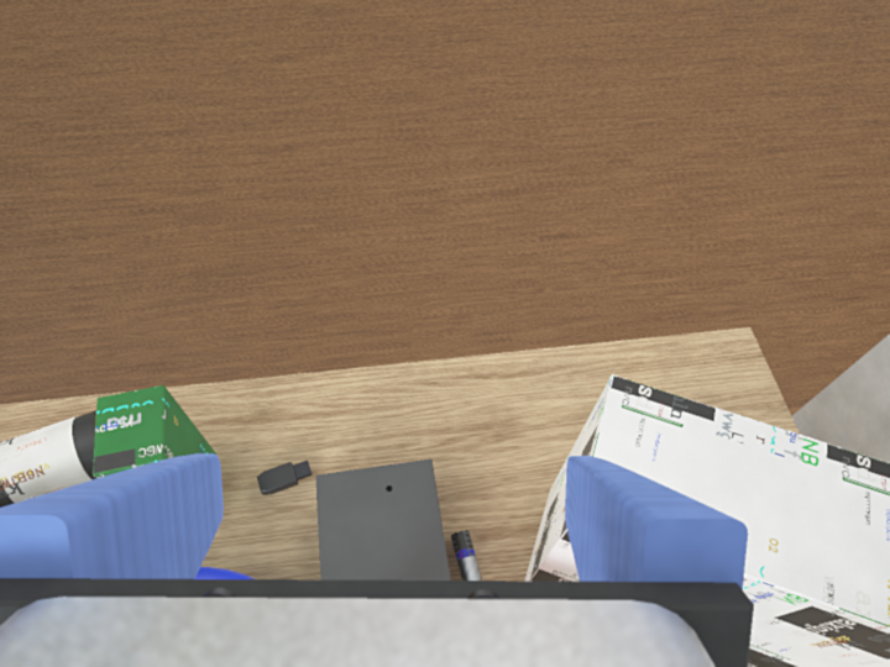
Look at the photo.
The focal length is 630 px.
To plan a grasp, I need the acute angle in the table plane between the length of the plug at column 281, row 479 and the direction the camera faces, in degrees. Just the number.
65
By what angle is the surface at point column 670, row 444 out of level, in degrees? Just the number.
0
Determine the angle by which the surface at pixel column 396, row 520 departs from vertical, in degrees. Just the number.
90
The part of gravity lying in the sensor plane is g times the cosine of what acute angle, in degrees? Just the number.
58
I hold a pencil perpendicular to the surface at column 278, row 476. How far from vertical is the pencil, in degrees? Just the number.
0
